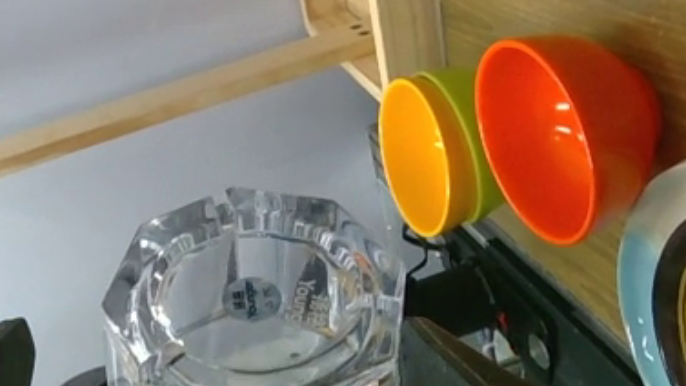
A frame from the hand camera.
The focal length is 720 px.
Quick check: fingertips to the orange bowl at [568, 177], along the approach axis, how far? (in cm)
19.6 centimetres ahead.
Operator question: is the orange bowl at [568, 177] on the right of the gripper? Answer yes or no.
yes
